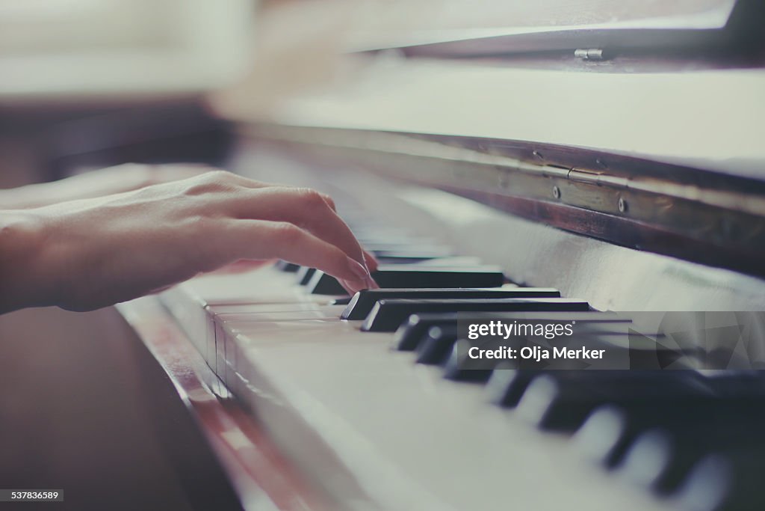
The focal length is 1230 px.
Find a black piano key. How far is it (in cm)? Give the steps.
Pixel: (430, 320)
Edges: (397, 329), (627, 320)
Size in the image = √((627 - 397)² + (329 - 320)²) = 230 px
Actual size ≈ 8.5 cm
Depth = focal length · actual size / size in the image = 1230 · 8.5 / 230 = 45.5 cm
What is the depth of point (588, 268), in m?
0.521
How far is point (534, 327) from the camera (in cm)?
43.8
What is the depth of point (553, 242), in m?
0.554
